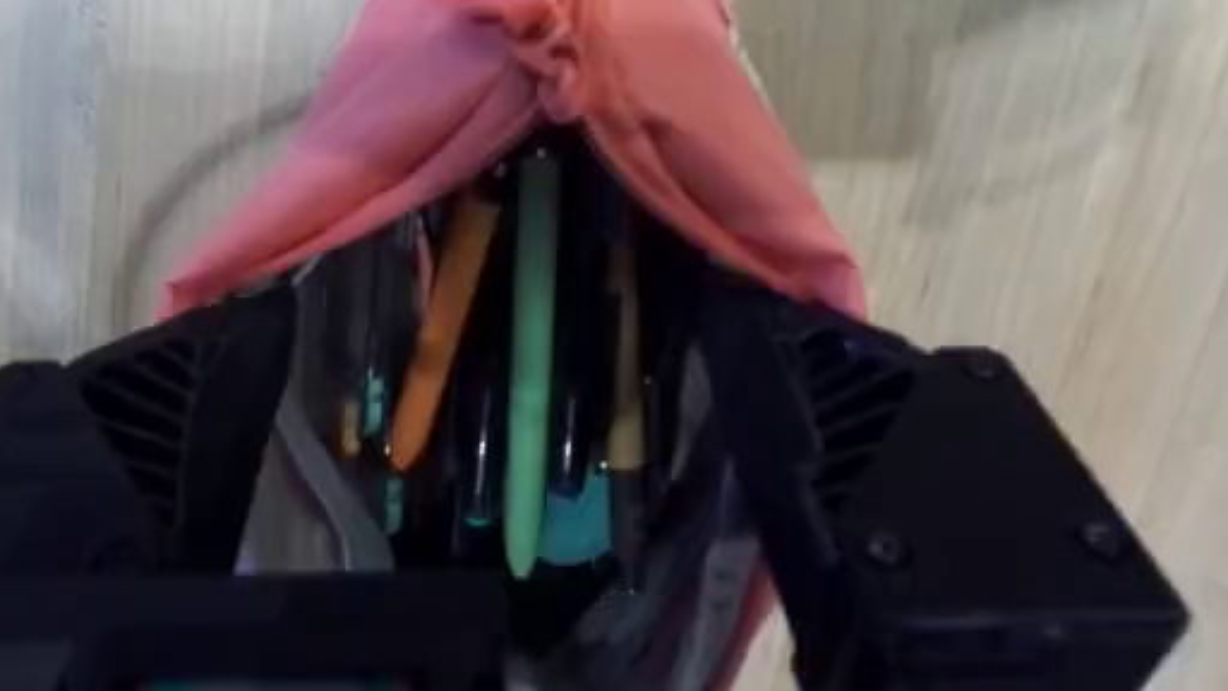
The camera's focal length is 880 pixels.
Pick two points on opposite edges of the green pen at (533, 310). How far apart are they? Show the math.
Real size ≈ 11.3 cm
Edge pixels: (522, 577), (540, 153)
Size in the image = √((540 - 522)² + (577 - 153)²) = 424 px
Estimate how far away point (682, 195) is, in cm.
17.6
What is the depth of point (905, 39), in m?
0.23
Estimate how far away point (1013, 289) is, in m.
0.25
